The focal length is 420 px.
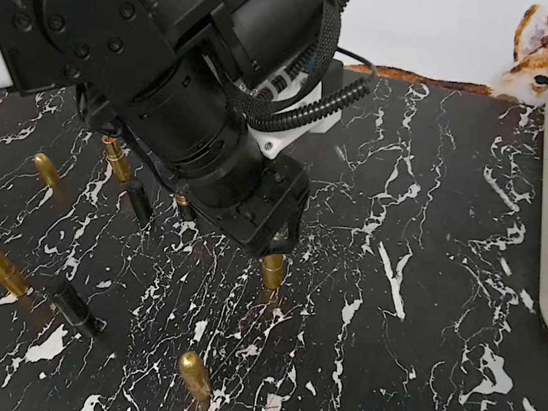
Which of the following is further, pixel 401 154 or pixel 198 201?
pixel 401 154

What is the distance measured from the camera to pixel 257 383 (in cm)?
36.0

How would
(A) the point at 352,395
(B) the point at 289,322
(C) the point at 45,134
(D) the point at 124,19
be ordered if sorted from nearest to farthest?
1. (D) the point at 124,19
2. (A) the point at 352,395
3. (B) the point at 289,322
4. (C) the point at 45,134

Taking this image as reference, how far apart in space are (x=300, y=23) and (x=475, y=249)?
0.320m

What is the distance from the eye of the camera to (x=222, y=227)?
0.968ft

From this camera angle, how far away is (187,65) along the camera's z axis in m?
0.206

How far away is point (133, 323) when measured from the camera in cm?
39.2

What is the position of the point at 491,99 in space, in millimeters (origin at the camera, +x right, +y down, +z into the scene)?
(279, -126, 583)

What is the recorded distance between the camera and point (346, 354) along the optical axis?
376 mm

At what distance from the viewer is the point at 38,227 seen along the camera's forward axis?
461 millimetres

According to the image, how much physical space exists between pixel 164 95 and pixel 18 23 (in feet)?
0.225

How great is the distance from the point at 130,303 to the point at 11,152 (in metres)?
0.287

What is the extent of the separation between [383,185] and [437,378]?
0.675ft

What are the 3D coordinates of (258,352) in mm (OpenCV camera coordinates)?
(-16, 125, 376)

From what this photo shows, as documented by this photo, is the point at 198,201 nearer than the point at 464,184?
Yes

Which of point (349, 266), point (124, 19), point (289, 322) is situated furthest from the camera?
point (349, 266)

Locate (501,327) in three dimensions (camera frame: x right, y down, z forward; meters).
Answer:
(0.202, 0.104, 0.393)

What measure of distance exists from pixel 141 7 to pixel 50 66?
42mm

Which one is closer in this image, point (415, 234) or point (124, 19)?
point (124, 19)

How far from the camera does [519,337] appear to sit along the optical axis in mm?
388

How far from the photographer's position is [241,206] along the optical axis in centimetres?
28.3

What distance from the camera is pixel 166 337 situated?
1.261ft

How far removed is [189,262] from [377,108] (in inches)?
12.42
